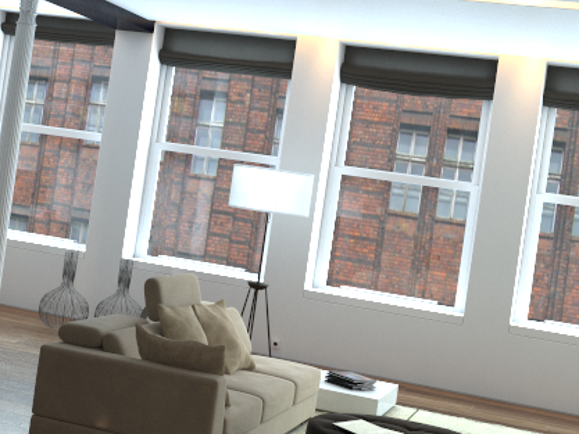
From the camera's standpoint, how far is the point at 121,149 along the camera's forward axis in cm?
1196

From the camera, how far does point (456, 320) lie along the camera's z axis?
1118 centimetres

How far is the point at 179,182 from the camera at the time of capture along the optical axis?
12.2 metres

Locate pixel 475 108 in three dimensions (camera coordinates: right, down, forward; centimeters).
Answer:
(169, -100, 1152)

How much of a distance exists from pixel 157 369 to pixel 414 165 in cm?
577

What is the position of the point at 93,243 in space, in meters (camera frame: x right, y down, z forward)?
(-1.92, 0.26, 12.02)

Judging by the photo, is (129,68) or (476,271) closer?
(476,271)

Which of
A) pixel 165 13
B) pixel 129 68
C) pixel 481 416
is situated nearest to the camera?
pixel 481 416

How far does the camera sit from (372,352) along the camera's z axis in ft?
37.3

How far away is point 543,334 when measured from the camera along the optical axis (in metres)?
11.0

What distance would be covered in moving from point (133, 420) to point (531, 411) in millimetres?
5321

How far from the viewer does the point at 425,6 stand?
28.8 ft

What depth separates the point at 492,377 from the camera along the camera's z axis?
11.1 m

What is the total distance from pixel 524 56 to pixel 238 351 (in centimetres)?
459

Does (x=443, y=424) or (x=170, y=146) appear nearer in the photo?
(x=443, y=424)

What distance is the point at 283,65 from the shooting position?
38.7 ft

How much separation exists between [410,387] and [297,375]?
3042 mm

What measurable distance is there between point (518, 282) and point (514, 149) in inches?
48.1

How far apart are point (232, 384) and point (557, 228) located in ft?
15.9

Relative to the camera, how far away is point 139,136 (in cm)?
1192

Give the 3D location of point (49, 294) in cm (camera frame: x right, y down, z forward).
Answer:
(-238, 78, 1213)

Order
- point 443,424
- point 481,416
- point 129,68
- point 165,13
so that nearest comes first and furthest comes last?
point 443,424, point 481,416, point 165,13, point 129,68

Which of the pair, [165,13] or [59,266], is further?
[59,266]
